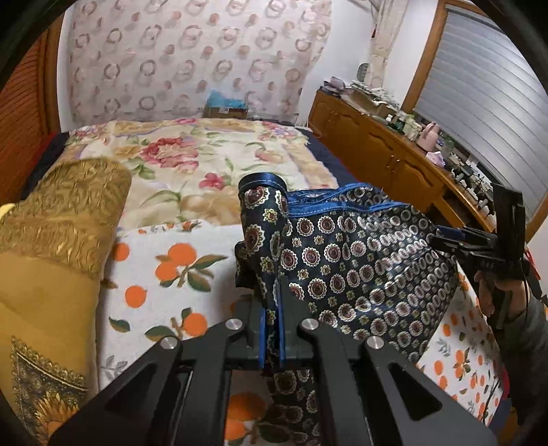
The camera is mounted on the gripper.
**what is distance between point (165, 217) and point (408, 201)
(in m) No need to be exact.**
1.37

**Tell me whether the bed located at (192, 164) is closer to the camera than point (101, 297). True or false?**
False

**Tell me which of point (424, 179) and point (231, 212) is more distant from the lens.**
point (424, 179)

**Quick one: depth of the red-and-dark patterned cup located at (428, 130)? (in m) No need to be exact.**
Not visible

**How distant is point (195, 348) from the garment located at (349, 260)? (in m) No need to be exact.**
0.14

